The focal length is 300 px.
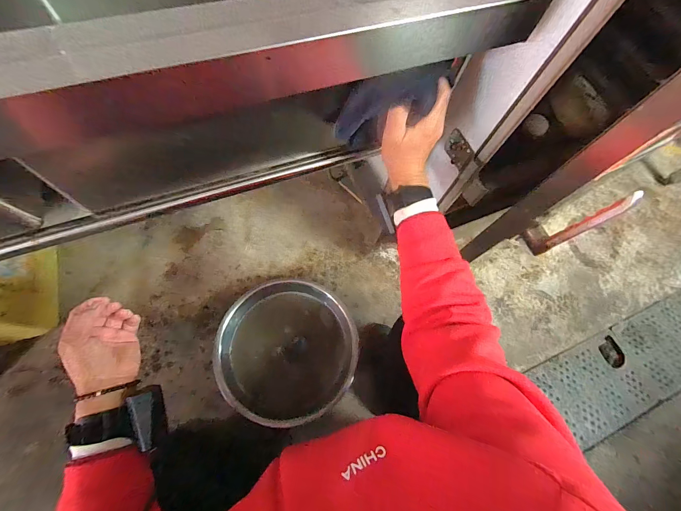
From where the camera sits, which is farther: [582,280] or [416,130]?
[582,280]

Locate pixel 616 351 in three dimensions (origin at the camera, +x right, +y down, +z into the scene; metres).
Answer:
(0.913, 0.319, 0.984)

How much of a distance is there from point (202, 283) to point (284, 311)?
0.29 meters

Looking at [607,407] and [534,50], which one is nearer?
[534,50]

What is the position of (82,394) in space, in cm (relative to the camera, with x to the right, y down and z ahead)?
(-30.2, 16.2, 34.8)

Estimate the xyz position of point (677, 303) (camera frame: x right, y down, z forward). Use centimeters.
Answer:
(117.1, 16.8, 103.4)

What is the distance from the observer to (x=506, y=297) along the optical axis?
3.284 feet

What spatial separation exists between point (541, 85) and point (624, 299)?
1.02 meters

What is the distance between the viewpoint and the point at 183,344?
2.858ft

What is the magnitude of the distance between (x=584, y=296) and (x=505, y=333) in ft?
1.07

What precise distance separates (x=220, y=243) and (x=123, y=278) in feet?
0.99

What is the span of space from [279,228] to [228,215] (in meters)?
0.17

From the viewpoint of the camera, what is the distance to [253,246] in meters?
0.99

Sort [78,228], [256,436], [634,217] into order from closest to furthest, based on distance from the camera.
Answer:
1. [78,228]
2. [256,436]
3. [634,217]

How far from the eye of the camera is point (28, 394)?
2.564 ft

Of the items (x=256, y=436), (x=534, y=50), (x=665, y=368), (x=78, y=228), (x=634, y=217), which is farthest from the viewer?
(x=634, y=217)

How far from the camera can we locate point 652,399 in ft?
3.05

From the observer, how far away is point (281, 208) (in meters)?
1.07

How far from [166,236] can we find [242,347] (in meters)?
0.47

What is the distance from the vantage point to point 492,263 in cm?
103.0

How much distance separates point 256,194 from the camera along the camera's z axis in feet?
3.49

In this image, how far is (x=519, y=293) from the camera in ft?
3.31

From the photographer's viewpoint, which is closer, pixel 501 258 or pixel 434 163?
pixel 434 163
